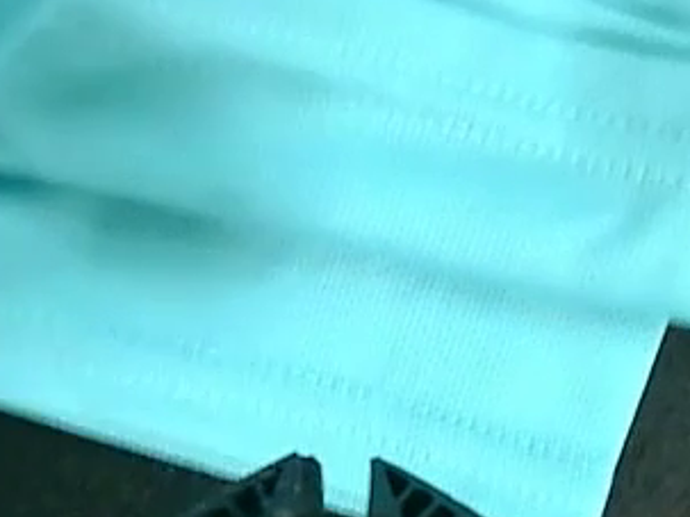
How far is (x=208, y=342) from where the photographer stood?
0.531ft

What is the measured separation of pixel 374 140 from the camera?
157mm

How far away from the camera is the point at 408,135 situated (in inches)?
6.20

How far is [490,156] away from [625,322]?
0.035 meters

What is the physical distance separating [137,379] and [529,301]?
6.3 cm

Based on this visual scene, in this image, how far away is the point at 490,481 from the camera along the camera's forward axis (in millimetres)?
164

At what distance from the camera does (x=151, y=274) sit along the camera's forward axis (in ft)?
0.528

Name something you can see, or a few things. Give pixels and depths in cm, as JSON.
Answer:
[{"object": "folded teal sleeve", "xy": [326, 283], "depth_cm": 16.2}]

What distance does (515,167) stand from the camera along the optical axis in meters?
0.159

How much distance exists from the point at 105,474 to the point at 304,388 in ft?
0.121

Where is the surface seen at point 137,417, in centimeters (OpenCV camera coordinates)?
(-3.3, 2.5, 16.2)

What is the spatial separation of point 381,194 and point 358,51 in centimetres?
2.2

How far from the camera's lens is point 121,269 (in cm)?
16.1

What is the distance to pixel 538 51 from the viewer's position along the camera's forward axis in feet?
0.520

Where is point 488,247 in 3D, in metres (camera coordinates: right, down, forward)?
(0.022, -0.002, 0.160)
